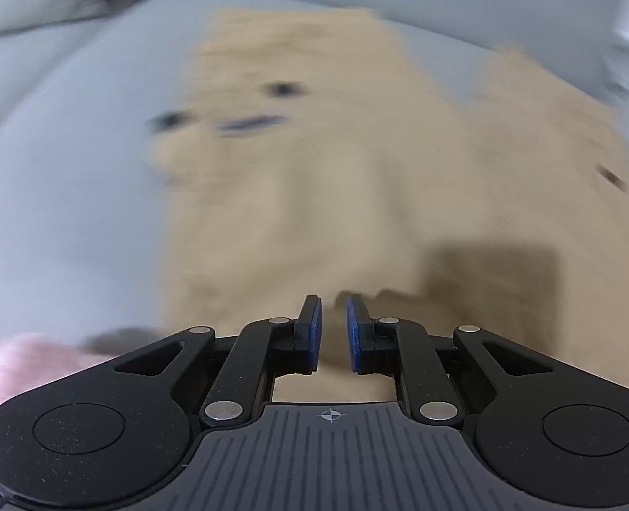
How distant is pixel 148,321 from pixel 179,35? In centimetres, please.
Straight line: 39.6 cm.
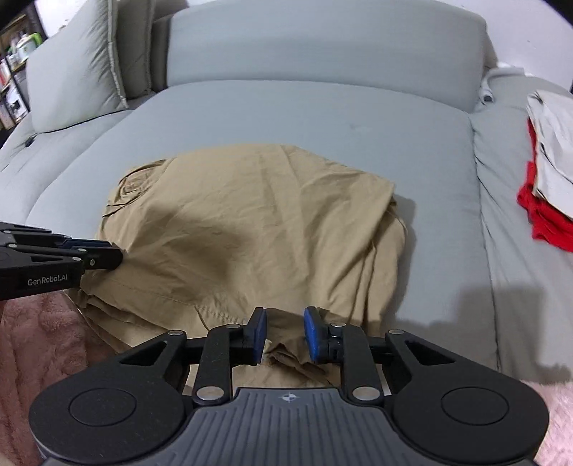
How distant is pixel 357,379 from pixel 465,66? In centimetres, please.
Straight line: 63.7 cm.
